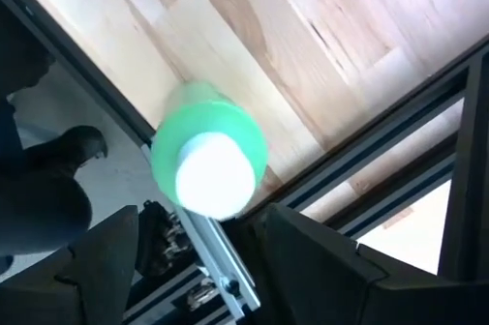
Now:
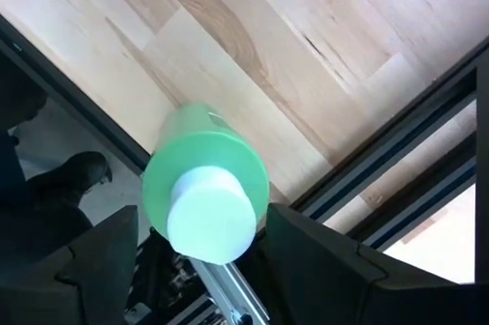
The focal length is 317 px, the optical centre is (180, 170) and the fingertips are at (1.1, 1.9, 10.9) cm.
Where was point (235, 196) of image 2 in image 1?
[238, 160]
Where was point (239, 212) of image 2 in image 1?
[241, 175]
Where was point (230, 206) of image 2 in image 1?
[233, 169]
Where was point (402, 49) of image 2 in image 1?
[402, 44]
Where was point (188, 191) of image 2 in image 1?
[195, 153]
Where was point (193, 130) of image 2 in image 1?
[202, 101]
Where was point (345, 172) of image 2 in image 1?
[335, 158]
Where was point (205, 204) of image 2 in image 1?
[211, 166]
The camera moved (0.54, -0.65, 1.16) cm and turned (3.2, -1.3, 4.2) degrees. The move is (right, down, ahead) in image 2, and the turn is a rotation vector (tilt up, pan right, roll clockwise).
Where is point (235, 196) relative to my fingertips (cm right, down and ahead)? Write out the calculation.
Match in image 1: (238, 160)
Lens distortion: small
With the camera's turn undone = (238, 160) rotated by (-3.2, 1.3, -4.2) degrees = (245, 173)
Shift in y = 173 − 196 = -23 px
Pixels from centre = 173 − 170 = 3 px
Depth = (focal length × move down − pixels from centre × move ahead) ÷ shift = (317 × (-0.65) − 3 × 1.16) ÷ (-23) = (-206.05 − 3.48) ÷ (-23) = -209.53 ÷ (-23) = 9.1 cm
Right of the camera = (x − centre x) × depth ÷ focal length = (235 − 180) × 9.1 ÷ 317 = 1.6 cm
Down from the camera = (y − centre y) × depth ÷ focal length = (196 − 170) × 9.1 ÷ 317 = 0.7 cm
Offset = (right, down, depth) − fingertips = (1.6, 0.7, 9.1) − (1.1, 1.9, 10.9) = (0.5, -1.2, -1.8) cm
Between the fingers? maybe
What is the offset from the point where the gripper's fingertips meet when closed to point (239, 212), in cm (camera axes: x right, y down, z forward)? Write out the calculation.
Match in image 1: (241, 175)
Lens distortion: small
With the camera's turn undone = (241, 175) rotated by (-3.2, 1.3, -4.2) degrees = (249, 188)
Shift in y = 188 − 212 = -24 px
Pixels from centre = 188 − 170 = 18 px
Depth = (focal length × move down − pixels from centre × move ahead) ÷ shift = (317 × (-0.65) − 18 × 1.16) ÷ (-24) = (-206.05 − 20.88) ÷ (-24) = -226.93 ÷ (-24) = 9.5 cm
Right of the camera = (x − centre x) × depth ÷ focal length = (239 − 180) × 9.5 ÷ 317 = 1.8 cm
Down from the camera = (y − centre y) × depth ÷ focal length = (212 − 170) × 9.5 ÷ 317 = 1.3 cm
Offset = (right, down, depth) − fingertips = (1.8, 1.3, 9.5) − (1.1, 1.9, 10.9) = (0.7, -0.6, -1.4) cm
Between the fingers? maybe
